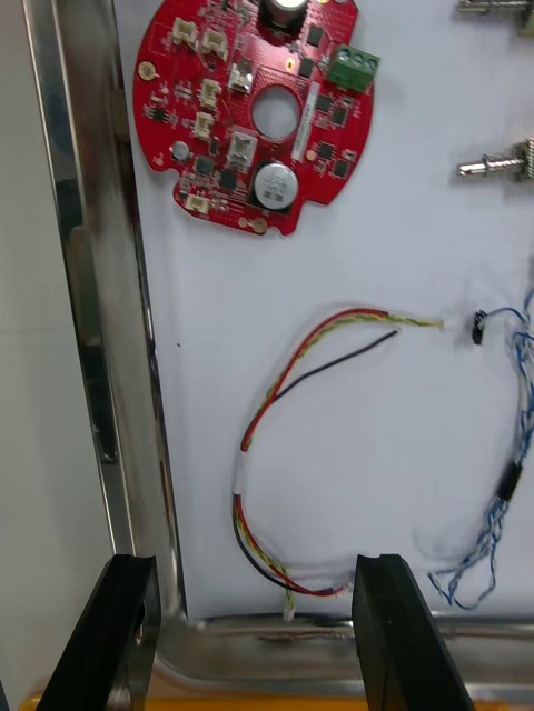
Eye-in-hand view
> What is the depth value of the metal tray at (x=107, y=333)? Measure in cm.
17.2 cm or so.
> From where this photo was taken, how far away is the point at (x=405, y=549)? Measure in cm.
The depth is 22.2 cm.
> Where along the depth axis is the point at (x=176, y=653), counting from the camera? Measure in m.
It's 0.220 m away.
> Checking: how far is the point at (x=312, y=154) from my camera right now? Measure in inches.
Depth: 6.7 in.
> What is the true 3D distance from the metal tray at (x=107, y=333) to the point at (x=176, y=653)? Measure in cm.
Estimated: 16.8 cm.
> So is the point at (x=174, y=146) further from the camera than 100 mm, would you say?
Yes
